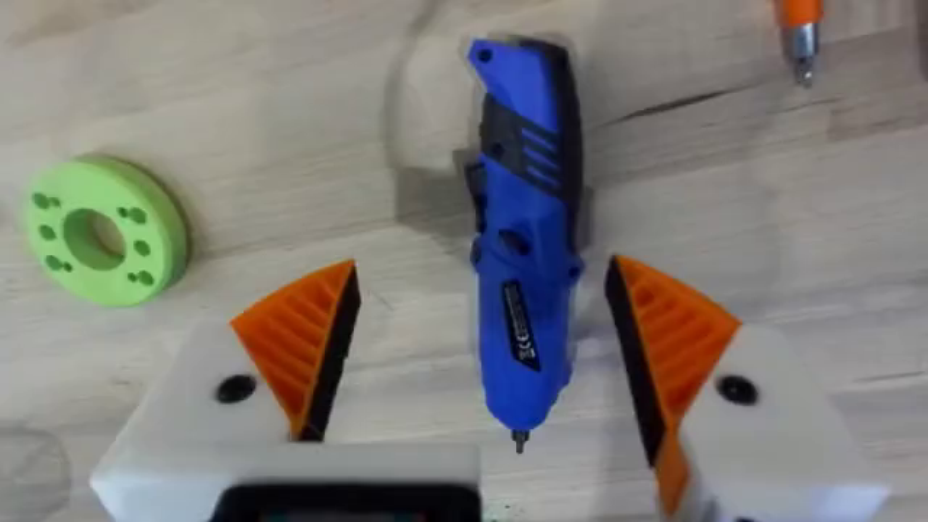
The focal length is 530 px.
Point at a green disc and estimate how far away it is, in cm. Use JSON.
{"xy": [105, 224], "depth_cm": 31.5}
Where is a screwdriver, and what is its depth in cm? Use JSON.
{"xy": [798, 36], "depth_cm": 23.1}
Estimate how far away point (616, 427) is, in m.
0.329
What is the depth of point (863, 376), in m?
0.296
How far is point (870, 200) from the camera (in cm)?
26.1
